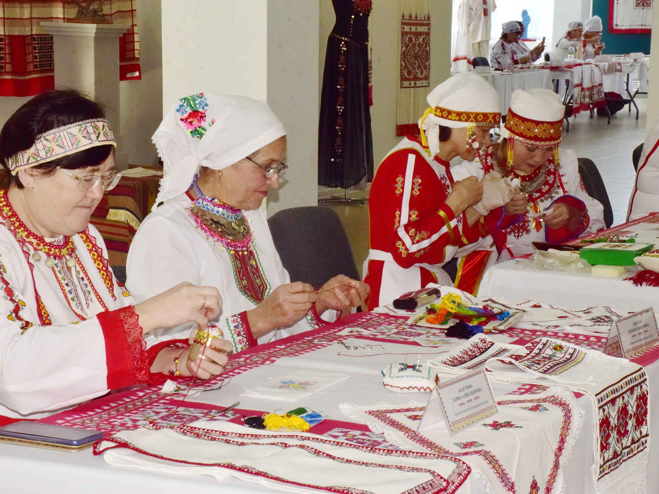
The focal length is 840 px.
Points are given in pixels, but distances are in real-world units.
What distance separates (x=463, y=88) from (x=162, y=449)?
2.30 meters

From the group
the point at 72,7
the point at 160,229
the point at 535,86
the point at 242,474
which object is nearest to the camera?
the point at 242,474

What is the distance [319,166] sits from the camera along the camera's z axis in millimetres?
7801

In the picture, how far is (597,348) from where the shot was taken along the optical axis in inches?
82.6

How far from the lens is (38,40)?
7100mm

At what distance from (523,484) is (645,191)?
3513 mm

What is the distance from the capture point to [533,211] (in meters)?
3.92

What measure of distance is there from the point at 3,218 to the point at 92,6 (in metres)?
5.56

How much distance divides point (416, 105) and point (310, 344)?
7.22m

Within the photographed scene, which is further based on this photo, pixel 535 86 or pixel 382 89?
pixel 535 86

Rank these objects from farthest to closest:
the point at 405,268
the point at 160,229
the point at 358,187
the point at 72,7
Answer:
the point at 358,187
the point at 72,7
the point at 405,268
the point at 160,229

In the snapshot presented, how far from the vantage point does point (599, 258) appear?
9.90 feet

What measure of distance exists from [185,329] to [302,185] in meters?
1.59

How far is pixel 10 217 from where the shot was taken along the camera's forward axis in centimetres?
185

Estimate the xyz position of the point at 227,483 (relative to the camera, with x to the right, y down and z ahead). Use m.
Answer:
(-0.15, 0.36, 1.27)

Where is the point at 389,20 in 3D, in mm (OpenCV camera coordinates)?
(614, -2318, 8610)

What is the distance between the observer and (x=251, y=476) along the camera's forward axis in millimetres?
1260

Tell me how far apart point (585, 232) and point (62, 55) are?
15.3 ft

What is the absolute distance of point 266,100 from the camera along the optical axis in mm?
3572

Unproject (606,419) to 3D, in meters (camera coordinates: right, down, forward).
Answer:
(0.58, 0.36, 1.76)

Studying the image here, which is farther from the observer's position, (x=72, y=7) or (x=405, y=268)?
(x=72, y=7)

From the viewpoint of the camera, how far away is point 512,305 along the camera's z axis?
255cm
